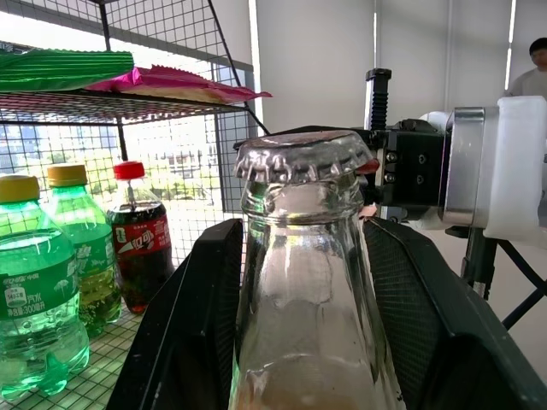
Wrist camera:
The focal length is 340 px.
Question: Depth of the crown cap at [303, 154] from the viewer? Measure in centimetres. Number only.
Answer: 8.1

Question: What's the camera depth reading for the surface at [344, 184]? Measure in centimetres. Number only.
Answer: 8.4

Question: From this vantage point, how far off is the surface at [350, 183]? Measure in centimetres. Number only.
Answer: 8.5

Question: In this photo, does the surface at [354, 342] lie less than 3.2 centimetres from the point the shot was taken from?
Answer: nope

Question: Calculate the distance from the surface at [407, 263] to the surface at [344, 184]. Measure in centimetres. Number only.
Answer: 2.4

